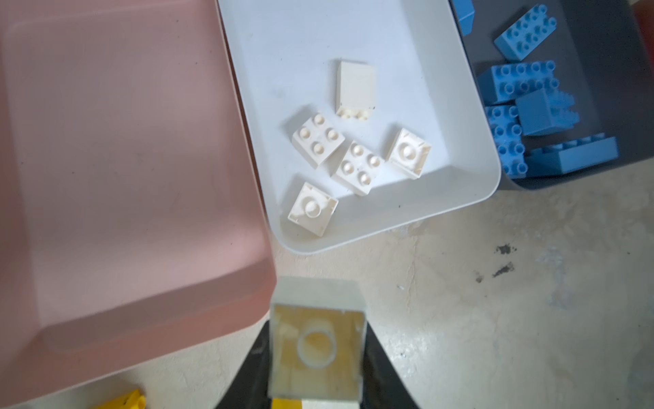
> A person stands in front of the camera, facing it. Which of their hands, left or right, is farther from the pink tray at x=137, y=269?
left
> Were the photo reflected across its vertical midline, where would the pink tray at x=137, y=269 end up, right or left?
right
